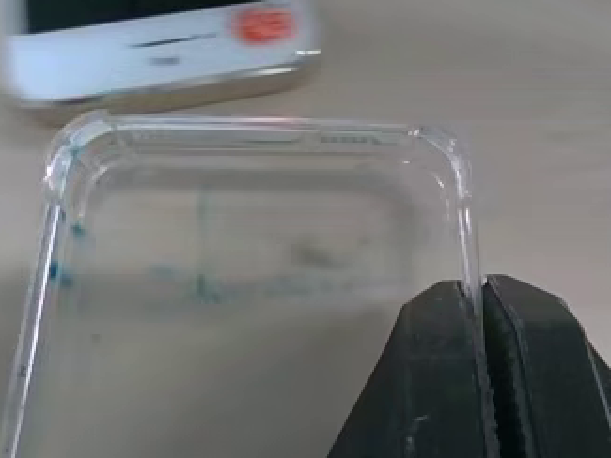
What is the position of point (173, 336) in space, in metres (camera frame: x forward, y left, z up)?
(0.113, 0.019, -0.016)

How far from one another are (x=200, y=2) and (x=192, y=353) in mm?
63

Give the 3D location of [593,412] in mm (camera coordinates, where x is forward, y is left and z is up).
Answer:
(62, -25, -16)

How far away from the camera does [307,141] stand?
0.126 metres

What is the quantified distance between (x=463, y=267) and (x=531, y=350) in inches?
1.72

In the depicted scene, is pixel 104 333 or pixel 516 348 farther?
pixel 104 333

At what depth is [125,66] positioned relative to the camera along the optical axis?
12.9 centimetres

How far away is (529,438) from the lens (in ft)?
0.201

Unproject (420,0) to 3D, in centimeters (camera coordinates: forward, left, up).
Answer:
(13.7, -2.1, 4.2)

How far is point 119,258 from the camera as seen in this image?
4.72 inches

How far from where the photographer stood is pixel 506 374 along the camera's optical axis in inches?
2.69

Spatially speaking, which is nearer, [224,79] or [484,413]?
[484,413]

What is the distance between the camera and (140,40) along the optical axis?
0.434ft

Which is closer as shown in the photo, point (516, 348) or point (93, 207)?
point (516, 348)

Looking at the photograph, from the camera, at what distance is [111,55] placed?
0.429 ft

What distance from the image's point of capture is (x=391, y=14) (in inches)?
5.34

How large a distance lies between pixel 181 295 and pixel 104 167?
0.089 feet

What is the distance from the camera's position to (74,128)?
0.126 m

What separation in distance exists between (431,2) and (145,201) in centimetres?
6.2

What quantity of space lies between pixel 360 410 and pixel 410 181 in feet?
0.194
